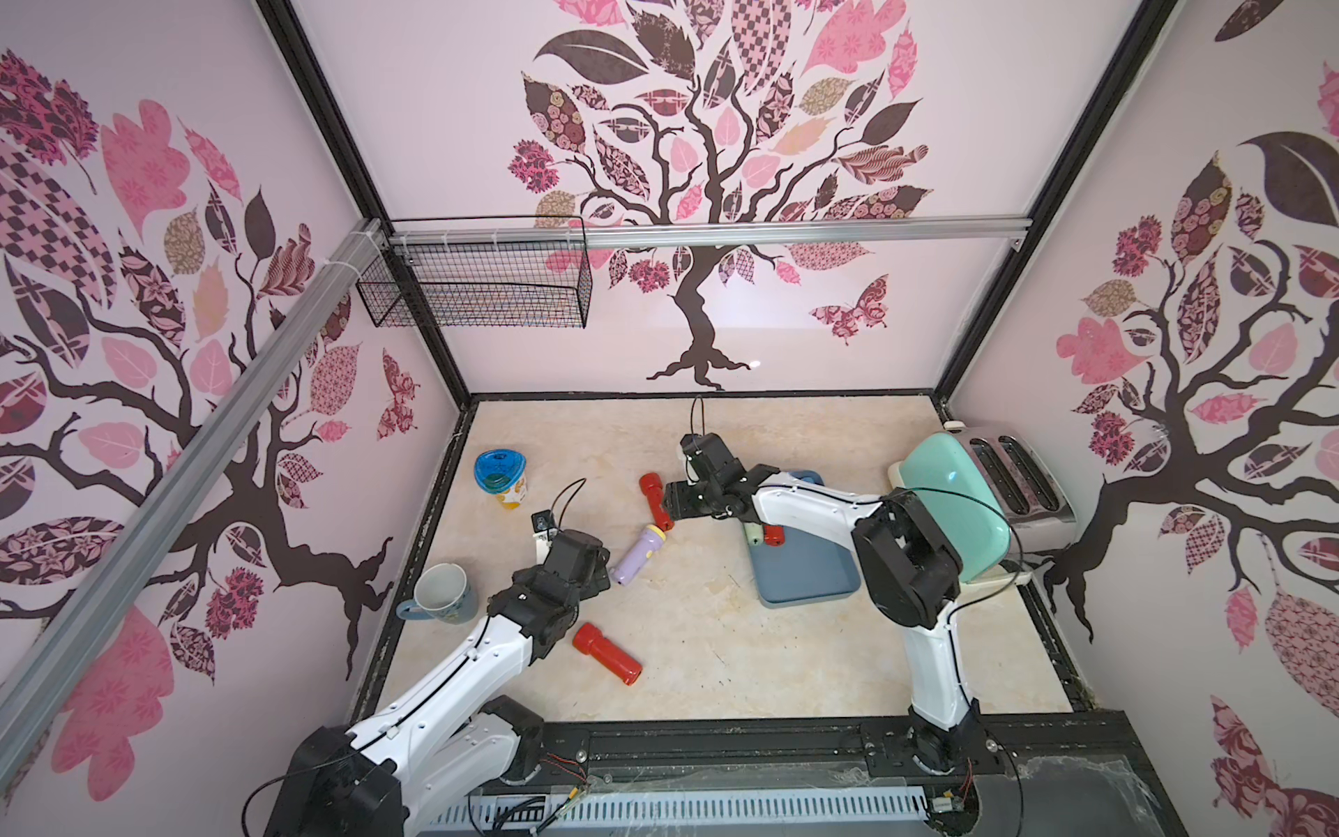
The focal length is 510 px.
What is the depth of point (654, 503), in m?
1.004
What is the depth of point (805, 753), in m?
0.766
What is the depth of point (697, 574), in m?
0.946
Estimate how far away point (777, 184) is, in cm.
90.3
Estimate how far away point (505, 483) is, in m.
0.952
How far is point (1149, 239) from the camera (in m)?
0.733
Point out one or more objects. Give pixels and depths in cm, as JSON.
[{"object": "blue lidded snack cup", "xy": [499, 471], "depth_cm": 96.1}, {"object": "black wire basket", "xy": [404, 285], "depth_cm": 97.6}]
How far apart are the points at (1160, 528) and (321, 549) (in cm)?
124.4
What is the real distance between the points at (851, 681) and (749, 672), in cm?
16.7
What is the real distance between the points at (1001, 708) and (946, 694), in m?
0.284
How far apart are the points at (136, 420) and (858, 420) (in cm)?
118.9
